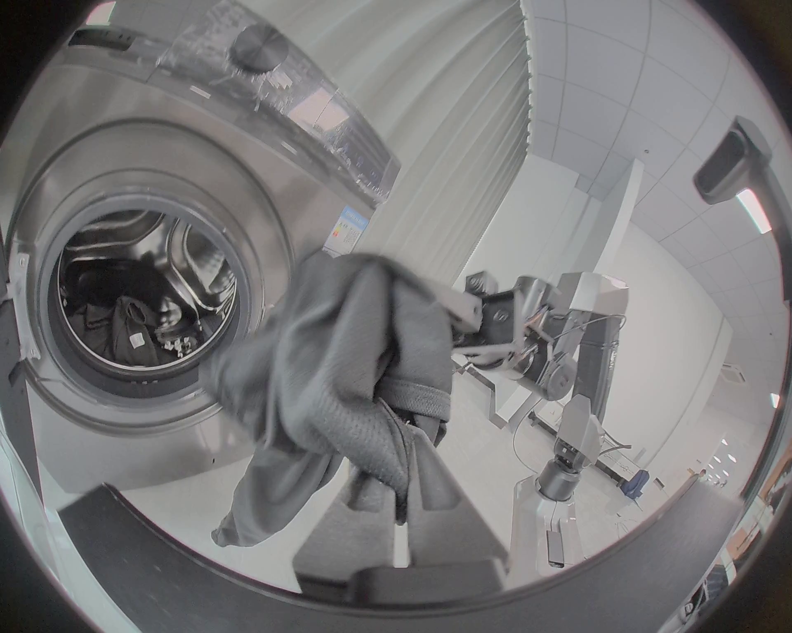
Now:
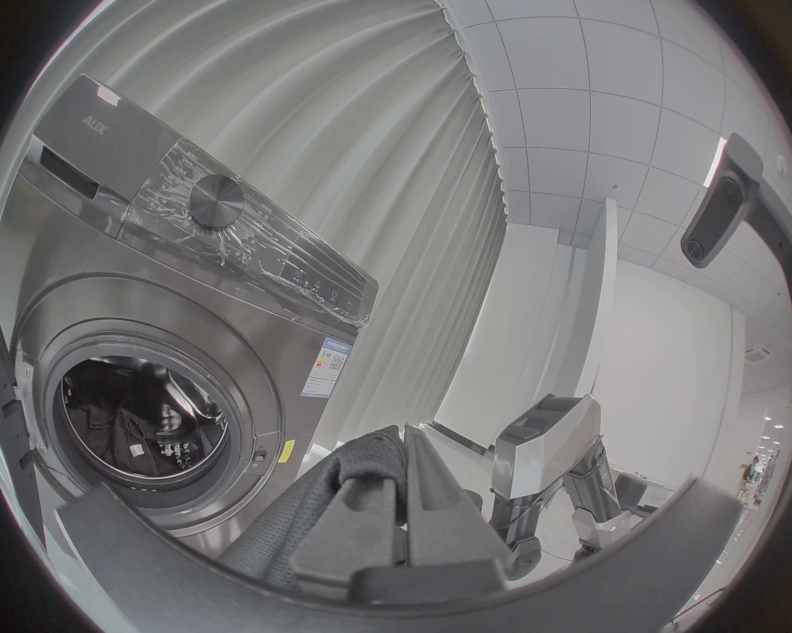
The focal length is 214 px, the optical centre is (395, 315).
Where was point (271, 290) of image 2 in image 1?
[301, 143]
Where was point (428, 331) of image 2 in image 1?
[429, 243]
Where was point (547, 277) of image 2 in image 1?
[555, 217]
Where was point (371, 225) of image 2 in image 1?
[388, 119]
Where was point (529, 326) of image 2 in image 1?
[528, 260]
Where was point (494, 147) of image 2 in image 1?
[529, 72]
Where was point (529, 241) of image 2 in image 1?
[546, 176]
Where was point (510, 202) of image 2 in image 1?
[534, 132]
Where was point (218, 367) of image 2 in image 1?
[234, 223]
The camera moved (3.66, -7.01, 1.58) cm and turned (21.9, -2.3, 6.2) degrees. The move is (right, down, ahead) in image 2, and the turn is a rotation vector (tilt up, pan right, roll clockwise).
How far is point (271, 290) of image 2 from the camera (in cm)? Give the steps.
Same point in image 1: (301, 143)
Lens distortion: too large to triangulate
Depth by eye ~ 24.5 cm
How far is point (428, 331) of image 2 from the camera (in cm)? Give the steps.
Same point in image 1: (429, 243)
Lens distortion: small
With the camera's turn undone = (429, 243) rotated by (-21.9, 2.3, -6.2) degrees = (433, 324)
Disparity in y = 324 - 331 = -7 px, too small to triangulate
Depth by eye ~ 152.6 cm
